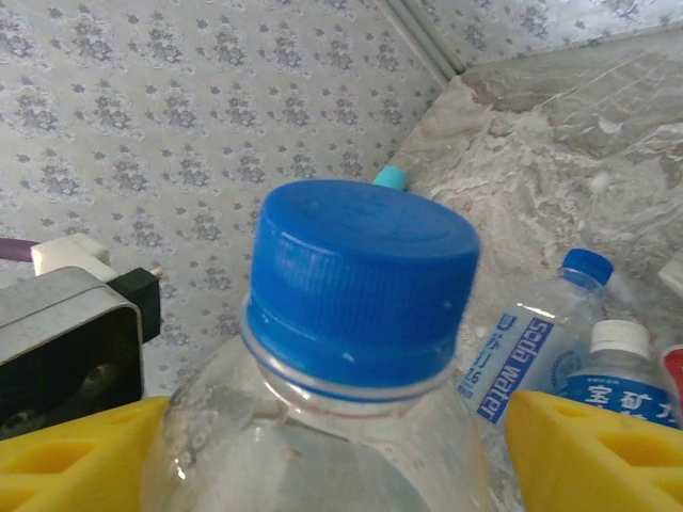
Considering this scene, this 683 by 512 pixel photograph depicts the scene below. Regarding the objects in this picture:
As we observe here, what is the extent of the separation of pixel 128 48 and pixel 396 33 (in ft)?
1.339

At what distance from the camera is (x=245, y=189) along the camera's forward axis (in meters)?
0.658

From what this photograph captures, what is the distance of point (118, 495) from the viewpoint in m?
0.067

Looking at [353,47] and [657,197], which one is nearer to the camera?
[657,197]

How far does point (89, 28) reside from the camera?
0.523 m

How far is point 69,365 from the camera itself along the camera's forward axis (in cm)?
9.9

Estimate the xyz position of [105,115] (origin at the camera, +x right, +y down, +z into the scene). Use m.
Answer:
(-0.320, -0.189, 0.555)

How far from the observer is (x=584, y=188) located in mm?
380

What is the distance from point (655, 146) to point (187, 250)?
23.38 inches

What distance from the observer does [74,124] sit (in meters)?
0.544

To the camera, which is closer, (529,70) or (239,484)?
(239,484)

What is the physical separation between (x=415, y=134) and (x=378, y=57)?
145 millimetres

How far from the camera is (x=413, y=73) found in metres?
0.717

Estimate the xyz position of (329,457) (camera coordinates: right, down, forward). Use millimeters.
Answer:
(-2, 32, 66)

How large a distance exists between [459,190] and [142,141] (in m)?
0.438

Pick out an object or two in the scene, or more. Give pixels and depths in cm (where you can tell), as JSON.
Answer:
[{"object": "blue-capped bottle", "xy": [363, 288], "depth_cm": 5.6}, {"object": "soda-water bottle", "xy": [528, 352]}]

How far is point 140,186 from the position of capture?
1.956 feet

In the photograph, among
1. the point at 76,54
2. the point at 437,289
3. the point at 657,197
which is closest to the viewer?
the point at 437,289
